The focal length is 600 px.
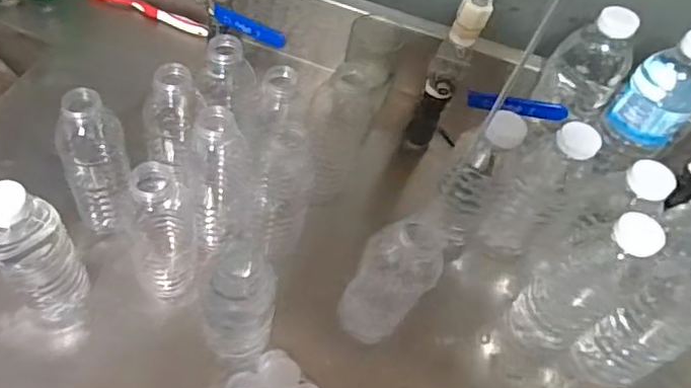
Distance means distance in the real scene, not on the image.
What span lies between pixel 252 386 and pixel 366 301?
118 mm

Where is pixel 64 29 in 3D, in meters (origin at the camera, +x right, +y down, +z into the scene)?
(-0.398, -0.232, 0.779)

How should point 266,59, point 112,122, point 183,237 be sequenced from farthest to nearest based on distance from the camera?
point 266,59 > point 183,237 > point 112,122

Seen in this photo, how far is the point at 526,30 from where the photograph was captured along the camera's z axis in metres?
0.708

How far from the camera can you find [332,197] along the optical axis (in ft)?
2.051

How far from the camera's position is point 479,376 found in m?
0.595

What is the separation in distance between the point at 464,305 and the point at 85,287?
1.294 feet

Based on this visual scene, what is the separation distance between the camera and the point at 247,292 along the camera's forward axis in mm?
587

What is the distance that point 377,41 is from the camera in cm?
66.3

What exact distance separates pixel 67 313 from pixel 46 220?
5.13 inches

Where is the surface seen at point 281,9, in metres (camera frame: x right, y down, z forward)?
(-0.077, -0.220, 0.692)

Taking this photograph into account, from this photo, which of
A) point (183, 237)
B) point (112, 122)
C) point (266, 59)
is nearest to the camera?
point (112, 122)

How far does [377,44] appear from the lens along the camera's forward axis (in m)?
0.665

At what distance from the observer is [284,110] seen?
1.730 ft

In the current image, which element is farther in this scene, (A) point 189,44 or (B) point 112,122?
(A) point 189,44

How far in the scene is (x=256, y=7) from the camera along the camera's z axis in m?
0.687

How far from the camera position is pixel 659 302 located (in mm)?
514

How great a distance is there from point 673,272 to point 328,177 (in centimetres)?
29.2

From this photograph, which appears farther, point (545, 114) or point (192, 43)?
point (192, 43)

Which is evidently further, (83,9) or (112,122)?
(83,9)

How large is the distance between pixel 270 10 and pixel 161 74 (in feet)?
0.846

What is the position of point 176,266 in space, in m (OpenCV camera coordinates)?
(-0.158, 0.068, 0.545)

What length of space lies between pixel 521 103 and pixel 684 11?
0.248 m
